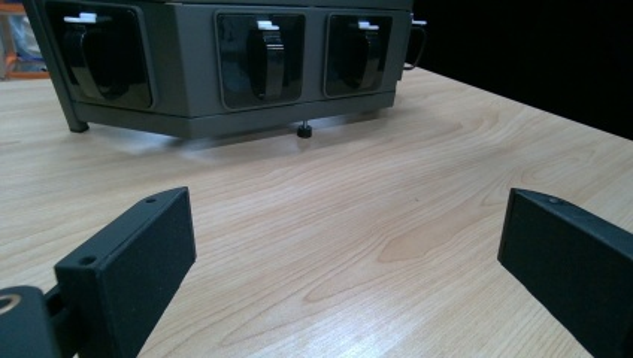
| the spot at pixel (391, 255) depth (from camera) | 22.9 centimeters |
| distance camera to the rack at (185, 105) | 29.2 centimeters |
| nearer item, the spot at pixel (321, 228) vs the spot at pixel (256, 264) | the spot at pixel (256, 264) |
